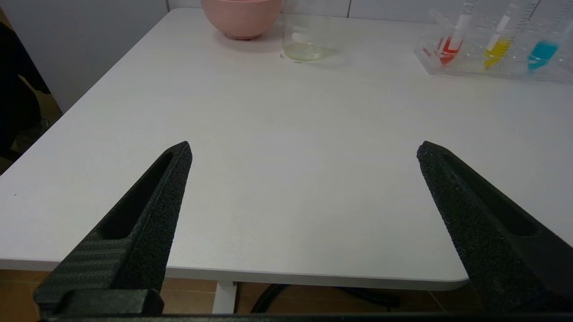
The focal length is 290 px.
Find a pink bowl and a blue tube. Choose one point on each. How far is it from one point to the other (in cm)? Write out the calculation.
Pink bowl: at (241, 17), depth ≈ 46.8 cm
Blue tube: at (544, 47), depth ≈ 44.9 cm
Gap in the image plane ≈ 48.0 cm
Depth gap = 46.8 - 44.9 = 1.9 cm
Distance = √(gap in the image plane² + depth gap²) = √(48.0² + 1.9²) = 48.0 cm
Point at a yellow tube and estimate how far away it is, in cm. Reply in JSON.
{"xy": [498, 43], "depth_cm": 45.0}
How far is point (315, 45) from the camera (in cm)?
49.0
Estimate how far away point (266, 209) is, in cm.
25.8
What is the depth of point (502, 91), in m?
0.425
